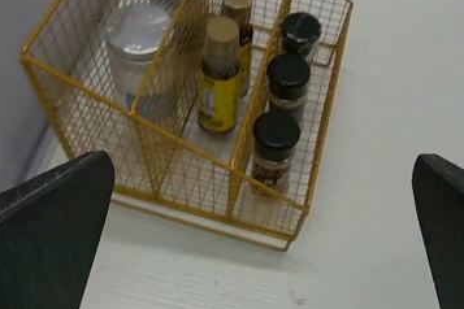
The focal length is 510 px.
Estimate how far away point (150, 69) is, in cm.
39.8
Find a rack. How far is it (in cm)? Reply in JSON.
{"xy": [185, 174], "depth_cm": 55.2}
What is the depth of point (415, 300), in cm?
50.8
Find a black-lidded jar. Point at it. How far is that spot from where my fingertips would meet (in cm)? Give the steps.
Where the fingertips would meet: at (263, 162), depth: about 14.9 cm
Black-lidded jar: at (277, 131), depth: about 43.3 cm
Forward = object depth - fingertip depth = 43.3 - 14.9 = 28.4 cm
Right of the fingertips: about 0.2 cm
Down from the fingertips: about 0.6 cm
Total distance = sqrt(forward^2 + right^2 + down^2) = sqrt(28.4^2 + 0.2^2 + 0.6^2) = 28.4 cm
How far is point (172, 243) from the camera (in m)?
0.513
